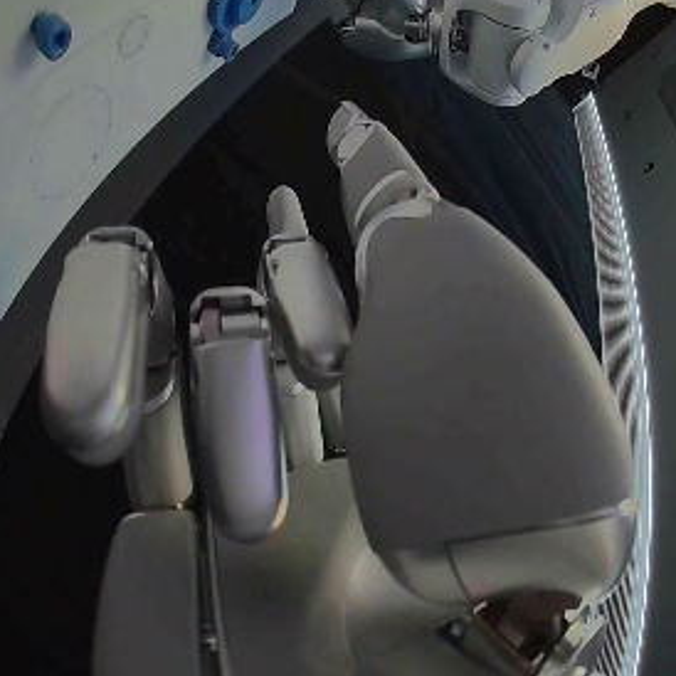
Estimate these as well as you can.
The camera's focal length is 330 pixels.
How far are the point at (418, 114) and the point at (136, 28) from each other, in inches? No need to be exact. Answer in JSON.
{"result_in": 38}

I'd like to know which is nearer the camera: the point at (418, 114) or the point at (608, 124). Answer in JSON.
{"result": "point at (418, 114)"}

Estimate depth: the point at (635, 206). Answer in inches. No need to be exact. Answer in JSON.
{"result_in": 53}

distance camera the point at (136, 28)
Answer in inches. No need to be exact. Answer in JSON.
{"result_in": 5}

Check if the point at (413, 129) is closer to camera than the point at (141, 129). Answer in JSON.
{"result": false}

